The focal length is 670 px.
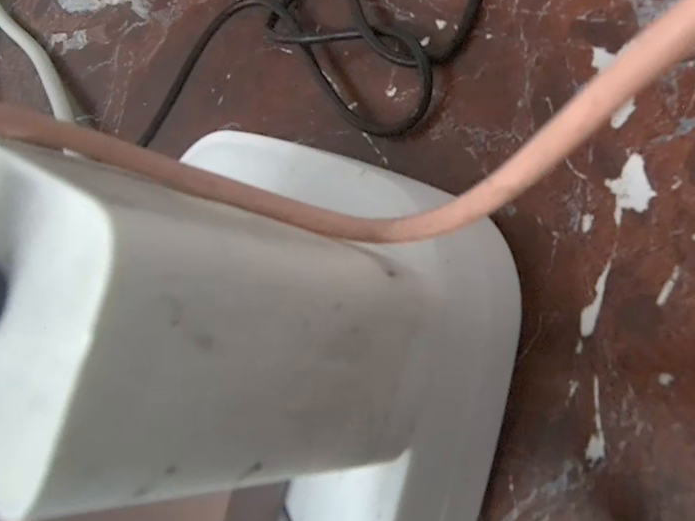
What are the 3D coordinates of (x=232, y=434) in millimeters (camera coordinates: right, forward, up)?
(-12, 91, -19)

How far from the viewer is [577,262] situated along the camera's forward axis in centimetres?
12.9

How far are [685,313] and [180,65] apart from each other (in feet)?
0.625

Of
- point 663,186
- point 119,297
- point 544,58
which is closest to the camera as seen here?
point 119,297

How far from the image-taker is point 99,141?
0.328 ft

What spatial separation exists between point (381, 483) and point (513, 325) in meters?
0.035

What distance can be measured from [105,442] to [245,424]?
0.63 inches

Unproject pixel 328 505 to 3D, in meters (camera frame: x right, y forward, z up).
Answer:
(-0.001, 0.128, -0.039)

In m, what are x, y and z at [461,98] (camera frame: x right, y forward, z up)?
(0.027, 0.155, 0.036)

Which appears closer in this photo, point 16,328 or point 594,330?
point 16,328

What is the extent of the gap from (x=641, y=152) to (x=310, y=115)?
10.0 cm

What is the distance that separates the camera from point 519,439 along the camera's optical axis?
0.136 meters

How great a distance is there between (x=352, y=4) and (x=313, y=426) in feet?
0.398

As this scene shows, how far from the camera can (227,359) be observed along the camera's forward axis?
8.7 centimetres

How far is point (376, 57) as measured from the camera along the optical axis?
6.97 inches

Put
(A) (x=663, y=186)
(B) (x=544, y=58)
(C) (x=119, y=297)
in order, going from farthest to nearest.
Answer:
(B) (x=544, y=58) → (A) (x=663, y=186) → (C) (x=119, y=297)

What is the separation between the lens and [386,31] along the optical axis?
0.570ft

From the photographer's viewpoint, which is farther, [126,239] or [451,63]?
[451,63]

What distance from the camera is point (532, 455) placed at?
13.4 centimetres

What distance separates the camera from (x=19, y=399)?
3.31 inches

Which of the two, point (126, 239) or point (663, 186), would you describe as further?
point (663, 186)

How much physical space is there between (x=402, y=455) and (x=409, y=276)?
28mm

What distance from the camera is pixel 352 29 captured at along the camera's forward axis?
18.5cm
